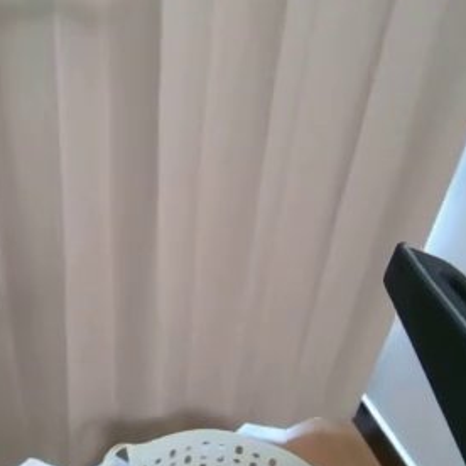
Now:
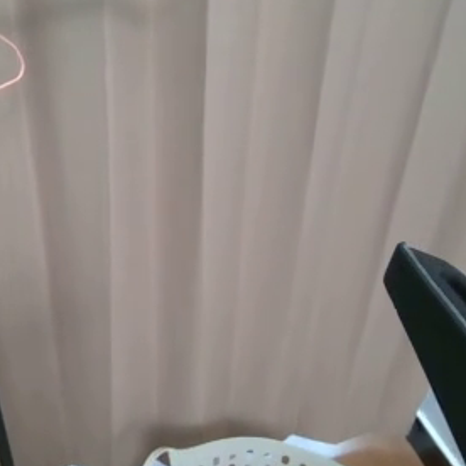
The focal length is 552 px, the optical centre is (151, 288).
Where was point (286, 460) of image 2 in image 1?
[239, 450]
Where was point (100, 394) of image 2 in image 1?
[58, 389]
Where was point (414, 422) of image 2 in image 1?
[359, 406]
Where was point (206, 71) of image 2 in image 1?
[158, 75]
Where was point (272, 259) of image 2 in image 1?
[225, 256]
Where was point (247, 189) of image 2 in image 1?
[199, 190]
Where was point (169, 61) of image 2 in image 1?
[122, 65]
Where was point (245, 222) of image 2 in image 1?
[198, 220]
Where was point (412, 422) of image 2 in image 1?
[357, 406]
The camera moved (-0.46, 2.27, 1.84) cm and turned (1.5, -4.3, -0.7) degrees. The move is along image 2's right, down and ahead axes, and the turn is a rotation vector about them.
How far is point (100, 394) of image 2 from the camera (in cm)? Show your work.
Match in image 1: (58, 389)
Lens distortion: small
Corrected for the turn = (58, 389) rotated by (-1.5, 4.3, 0.7) degrees = (98, 402)
Disparity in y = 402 - 394 = 8 px, too small to triangulate
Depth ~ 114.5 cm
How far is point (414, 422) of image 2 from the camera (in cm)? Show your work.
Match in image 1: (359, 406)
Lens distortion: small
Corrected for the turn = (359, 406) rotated by (-1.5, 4.3, 0.7) degrees = (408, 428)
Disparity in x = 408 - 414 = -6 px, too small to triangulate
Depth ~ 139.1 cm
